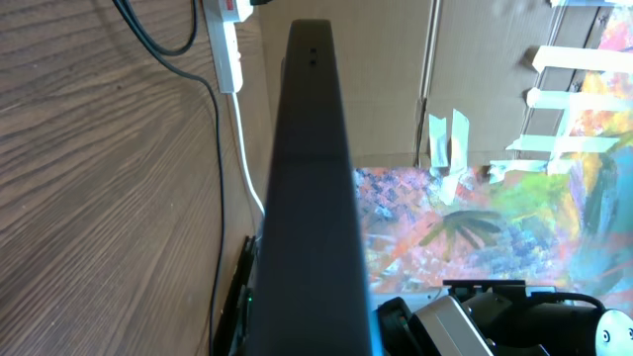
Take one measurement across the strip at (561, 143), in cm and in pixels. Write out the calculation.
Actual size: about 30.9 cm
Opposite edges: (513, 142), (611, 145)
Size in the image = sqrt((611 - 513)^2 + (145 - 142)^2) = 98 px
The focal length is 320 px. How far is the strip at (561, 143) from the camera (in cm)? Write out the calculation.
Distance = focal length * actual size / size in the image = 320 * 30.9 / 98 = 100.9 cm
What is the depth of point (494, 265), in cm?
125.4
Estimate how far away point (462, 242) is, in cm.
119.7
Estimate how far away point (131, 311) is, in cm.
26.3
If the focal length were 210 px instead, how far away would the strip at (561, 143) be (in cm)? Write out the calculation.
Distance = focal length * actual size / size in the image = 210 * 30.9 / 98 = 66.2 cm
